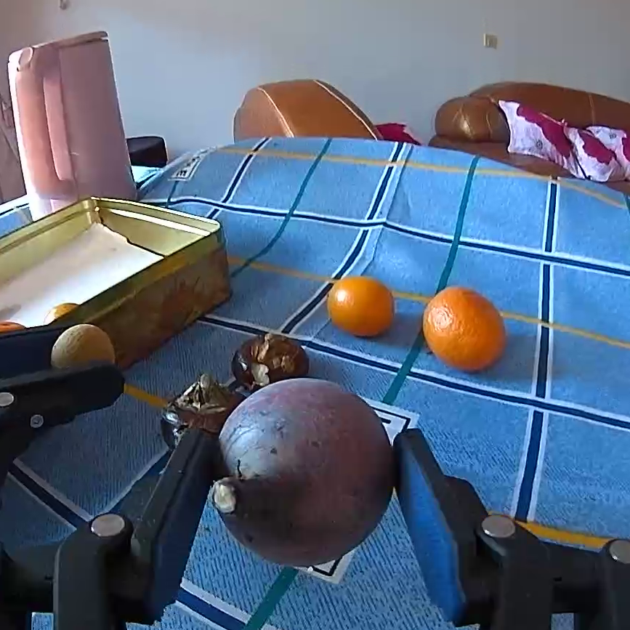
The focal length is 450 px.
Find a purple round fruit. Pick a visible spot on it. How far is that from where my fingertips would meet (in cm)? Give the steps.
Where the fingertips would meet: pixel (303, 446), depth ≈ 12.9 cm
Purple round fruit: pixel (304, 471), depth ≈ 9.7 cm
Ahead = object depth - fingertip depth = 9.7 - 12.9 = -3.2 cm
Right of the fingertips ≈ 0.0 cm
Down from the fingertips ≈ -0.3 cm
Distance = sqrt(ahead^2 + right^2 + down^2) = sqrt((-3.2)^2 + 0.0^2 + (-0.3)^2) = 3.2 cm
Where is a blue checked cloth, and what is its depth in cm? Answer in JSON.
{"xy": [620, 405], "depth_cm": 19.5}
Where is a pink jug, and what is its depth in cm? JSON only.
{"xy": [70, 122], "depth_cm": 38.5}
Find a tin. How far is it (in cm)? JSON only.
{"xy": [150, 213], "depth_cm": 34.5}
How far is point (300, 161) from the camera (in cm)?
43.3
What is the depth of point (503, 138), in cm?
209.1
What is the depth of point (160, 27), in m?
1.931
